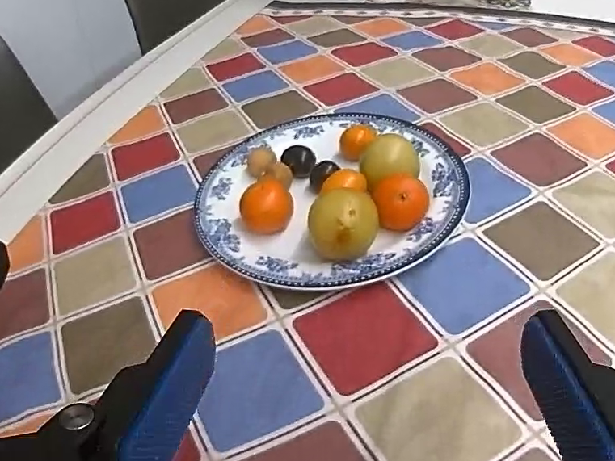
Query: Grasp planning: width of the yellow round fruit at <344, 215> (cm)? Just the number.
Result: 4.6
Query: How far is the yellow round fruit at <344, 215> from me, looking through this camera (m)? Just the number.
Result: 0.317
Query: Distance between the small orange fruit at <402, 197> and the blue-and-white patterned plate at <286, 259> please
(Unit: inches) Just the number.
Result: 3.6
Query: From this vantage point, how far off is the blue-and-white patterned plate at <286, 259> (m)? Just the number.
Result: 0.337
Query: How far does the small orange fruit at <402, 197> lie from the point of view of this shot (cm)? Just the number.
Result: 34.3
